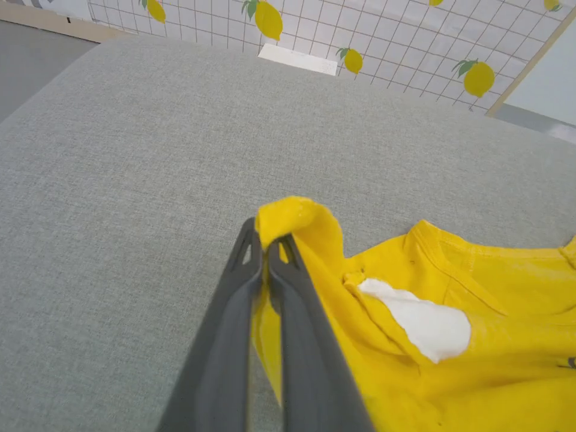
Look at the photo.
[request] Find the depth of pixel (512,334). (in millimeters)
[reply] Approximately 198 mm
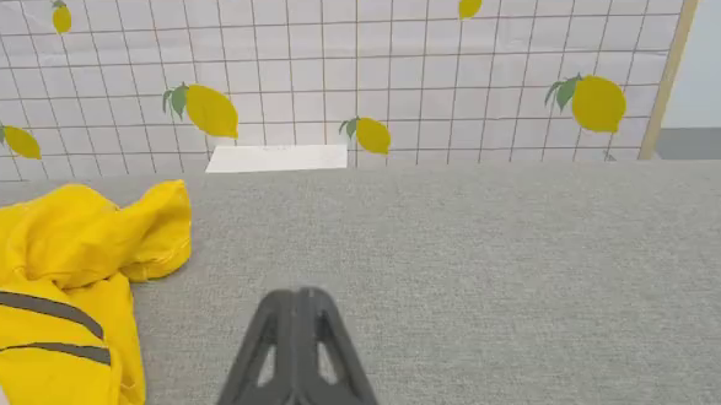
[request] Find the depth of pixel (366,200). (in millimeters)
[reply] Approximately 411 mm
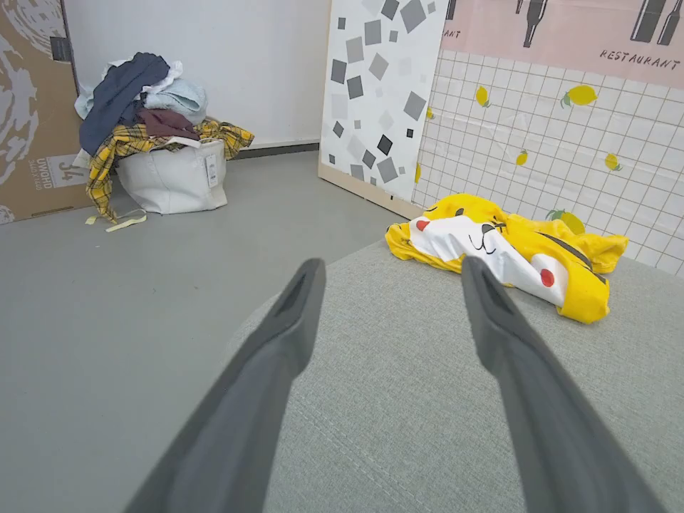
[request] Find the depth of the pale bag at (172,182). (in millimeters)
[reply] Approximately 1198 mm
